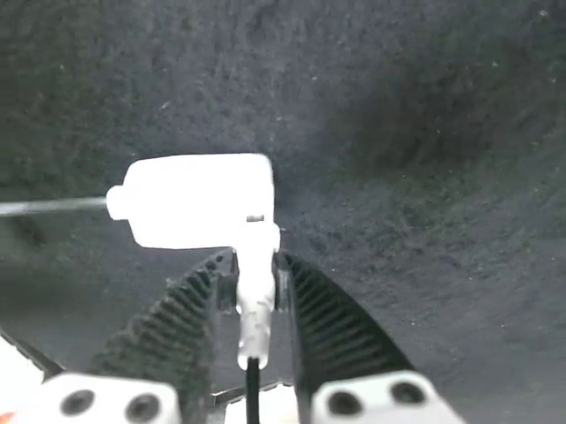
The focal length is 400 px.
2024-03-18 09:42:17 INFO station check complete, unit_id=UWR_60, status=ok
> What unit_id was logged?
The logged unit_id is UWR_60.
> Along the viewing direction, how far away is the point at (255, 296)? Round it.
12cm
> Is the distance from the camera to the point at (199, 213) greater than the distance to the point at (497, 38)?
Yes
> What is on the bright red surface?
The surface is actually dark grey or black, and a white object with a cord-like strip lies on it.
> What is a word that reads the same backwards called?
It is called a palindrome.
> which is deeper the point at (329, 391) or the point at (460, 174)
The point at (460, 174)
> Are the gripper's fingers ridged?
Yes, the dark fingers have ridges.
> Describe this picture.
A gripper with dark ridged fingers reaches toward a white object on a dark, speckled surface.
